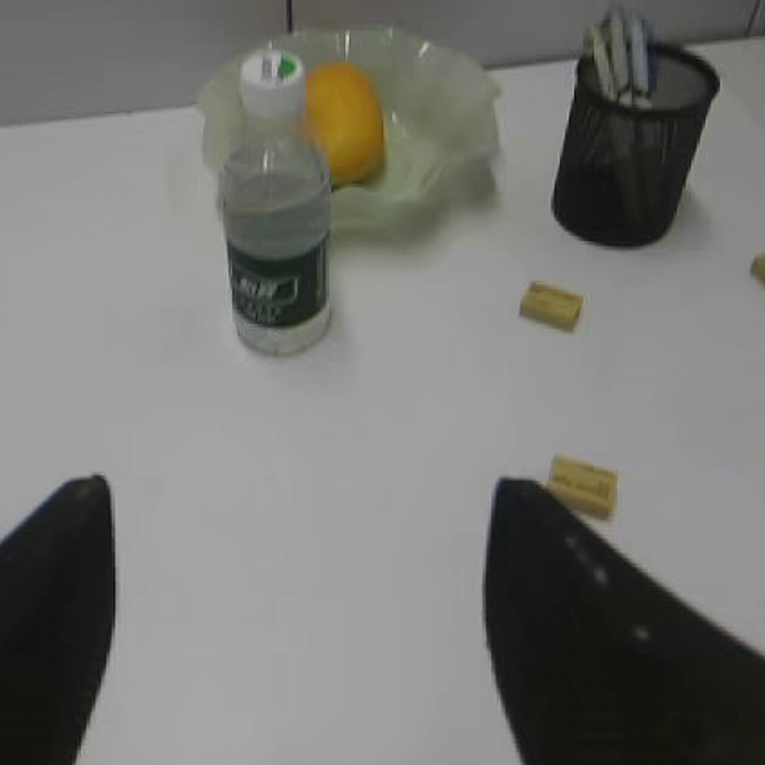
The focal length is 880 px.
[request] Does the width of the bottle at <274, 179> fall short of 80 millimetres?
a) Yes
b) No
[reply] a
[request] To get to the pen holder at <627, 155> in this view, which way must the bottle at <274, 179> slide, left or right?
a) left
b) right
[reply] b
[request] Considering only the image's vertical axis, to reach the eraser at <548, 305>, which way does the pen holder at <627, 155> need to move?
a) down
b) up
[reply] a
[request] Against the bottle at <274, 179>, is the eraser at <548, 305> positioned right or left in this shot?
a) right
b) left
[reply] a
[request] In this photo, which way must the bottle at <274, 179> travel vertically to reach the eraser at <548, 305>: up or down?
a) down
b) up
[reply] a
